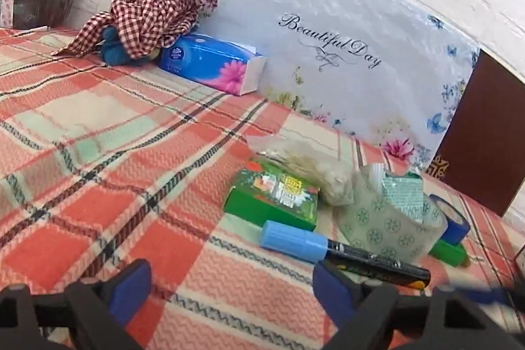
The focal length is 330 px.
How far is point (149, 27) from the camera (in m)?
0.378
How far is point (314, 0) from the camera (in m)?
0.446
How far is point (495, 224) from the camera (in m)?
0.403
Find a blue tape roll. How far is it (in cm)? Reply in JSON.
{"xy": [458, 227], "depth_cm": 25.7}
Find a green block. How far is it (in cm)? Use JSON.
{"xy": [265, 192], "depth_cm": 22.3}
